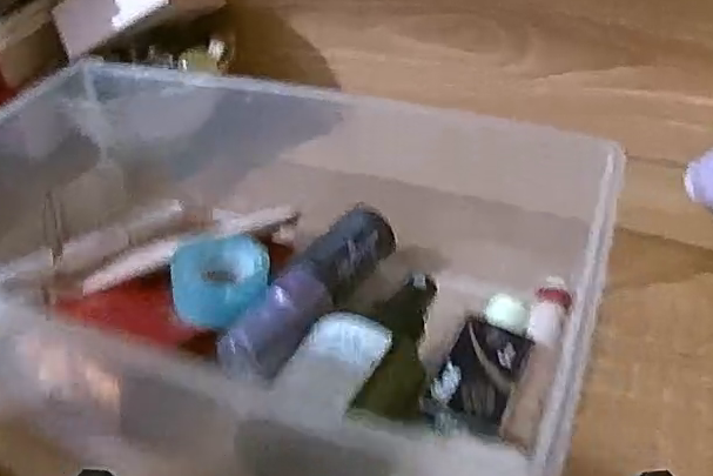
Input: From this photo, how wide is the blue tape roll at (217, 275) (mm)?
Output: 39 mm
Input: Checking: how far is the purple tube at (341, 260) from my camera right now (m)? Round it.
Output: 0.28 m
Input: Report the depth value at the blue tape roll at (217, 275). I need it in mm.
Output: 294 mm
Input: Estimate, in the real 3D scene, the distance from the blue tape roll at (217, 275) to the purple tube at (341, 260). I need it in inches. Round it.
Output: 2 in
